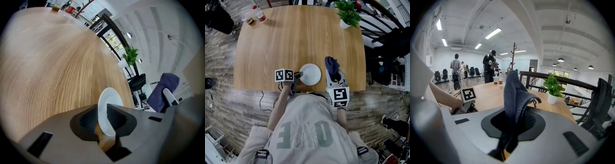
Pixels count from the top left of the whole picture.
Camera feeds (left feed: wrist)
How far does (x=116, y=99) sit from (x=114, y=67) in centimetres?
26.6

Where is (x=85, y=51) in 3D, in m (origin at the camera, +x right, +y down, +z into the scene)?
(-0.059, -0.107, 0.150)

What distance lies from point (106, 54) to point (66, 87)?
0.324 m

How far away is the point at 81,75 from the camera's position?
0.106 metres

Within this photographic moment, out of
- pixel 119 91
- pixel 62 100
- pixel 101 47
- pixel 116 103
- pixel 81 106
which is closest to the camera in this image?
pixel 62 100

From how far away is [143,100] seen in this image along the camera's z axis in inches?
97.28

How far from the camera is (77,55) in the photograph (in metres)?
0.116

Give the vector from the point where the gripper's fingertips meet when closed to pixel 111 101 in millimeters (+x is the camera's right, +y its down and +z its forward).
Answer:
(21, 9, 35)

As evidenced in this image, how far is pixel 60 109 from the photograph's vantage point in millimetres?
51

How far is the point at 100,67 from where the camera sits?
0.611 ft

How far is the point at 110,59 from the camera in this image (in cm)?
33.6

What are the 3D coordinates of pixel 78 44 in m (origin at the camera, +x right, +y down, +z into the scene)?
(-0.082, -0.132, 0.137)

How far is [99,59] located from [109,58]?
147 mm

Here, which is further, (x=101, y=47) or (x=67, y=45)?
(x=101, y=47)

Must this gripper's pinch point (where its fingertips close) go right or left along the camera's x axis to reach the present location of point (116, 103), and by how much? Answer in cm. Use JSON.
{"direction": "right", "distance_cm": 4.1}

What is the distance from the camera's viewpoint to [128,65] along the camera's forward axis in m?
0.488

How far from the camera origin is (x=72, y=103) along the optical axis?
0.069 m

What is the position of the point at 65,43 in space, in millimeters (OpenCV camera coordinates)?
(-102, -104, 93)

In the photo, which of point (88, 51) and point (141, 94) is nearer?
point (88, 51)

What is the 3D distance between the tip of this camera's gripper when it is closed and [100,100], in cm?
1.4

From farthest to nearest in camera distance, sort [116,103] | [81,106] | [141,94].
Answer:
[141,94], [116,103], [81,106]

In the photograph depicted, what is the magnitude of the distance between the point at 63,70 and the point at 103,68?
0.146 metres

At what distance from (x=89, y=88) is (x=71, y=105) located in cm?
5.4

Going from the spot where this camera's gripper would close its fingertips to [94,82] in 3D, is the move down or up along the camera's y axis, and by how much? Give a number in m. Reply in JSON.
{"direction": "up", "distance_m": 0.049}

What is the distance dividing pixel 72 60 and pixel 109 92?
0.132 meters

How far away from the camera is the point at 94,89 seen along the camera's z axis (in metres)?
0.119

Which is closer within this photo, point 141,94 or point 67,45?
point 67,45
